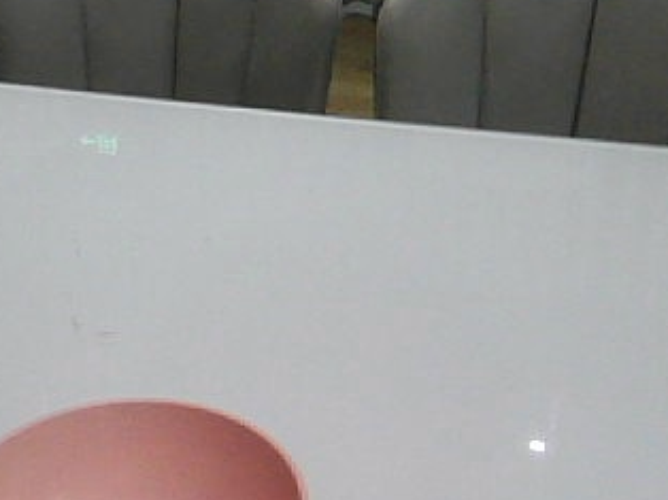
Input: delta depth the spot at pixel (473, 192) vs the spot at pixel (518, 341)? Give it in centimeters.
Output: 18.6 cm
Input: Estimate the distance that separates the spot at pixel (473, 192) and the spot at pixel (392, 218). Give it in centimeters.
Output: 7.8 cm
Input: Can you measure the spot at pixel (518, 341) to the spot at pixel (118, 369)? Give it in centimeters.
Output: 22.6 cm
